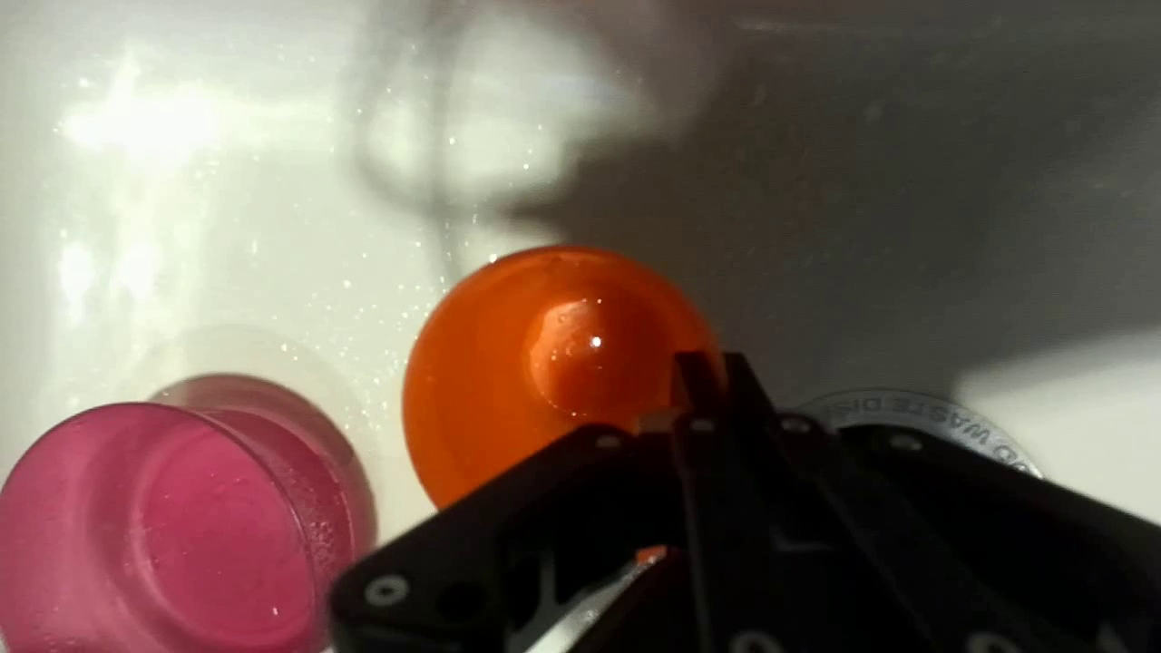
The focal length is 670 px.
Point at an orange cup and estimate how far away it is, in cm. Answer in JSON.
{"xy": [554, 334], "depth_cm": 20.6}
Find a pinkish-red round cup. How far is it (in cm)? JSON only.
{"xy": [183, 522], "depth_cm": 26.6}
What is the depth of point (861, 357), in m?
0.224
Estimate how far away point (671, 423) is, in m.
0.133
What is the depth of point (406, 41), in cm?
23.7
